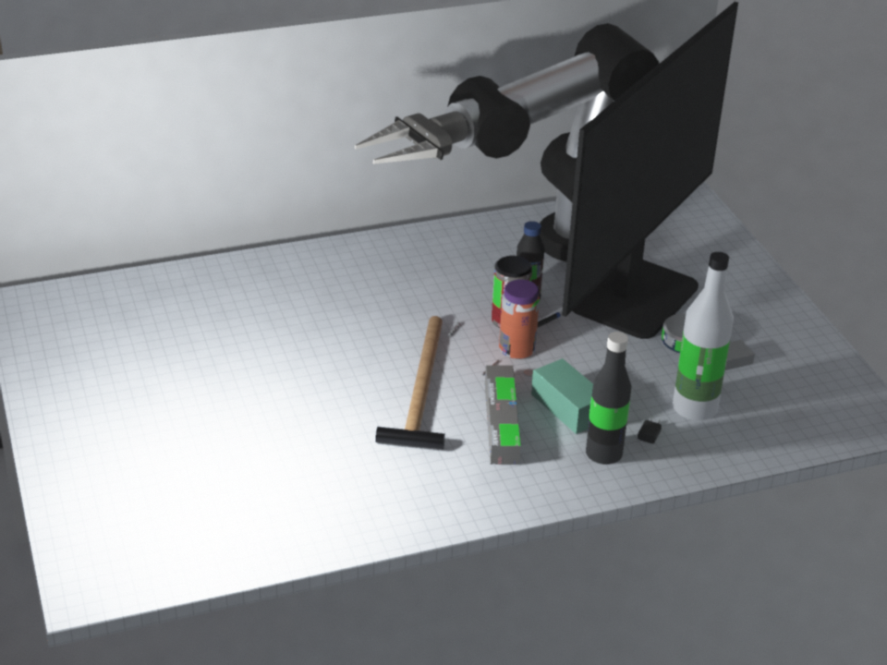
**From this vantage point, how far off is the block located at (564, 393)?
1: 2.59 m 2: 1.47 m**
1

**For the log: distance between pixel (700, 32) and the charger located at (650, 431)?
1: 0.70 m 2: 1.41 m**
1

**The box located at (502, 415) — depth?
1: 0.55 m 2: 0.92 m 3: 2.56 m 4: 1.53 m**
3

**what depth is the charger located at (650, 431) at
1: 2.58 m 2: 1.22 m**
1

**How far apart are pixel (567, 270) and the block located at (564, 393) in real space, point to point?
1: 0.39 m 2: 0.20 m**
2

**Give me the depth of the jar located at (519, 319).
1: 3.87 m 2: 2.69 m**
2

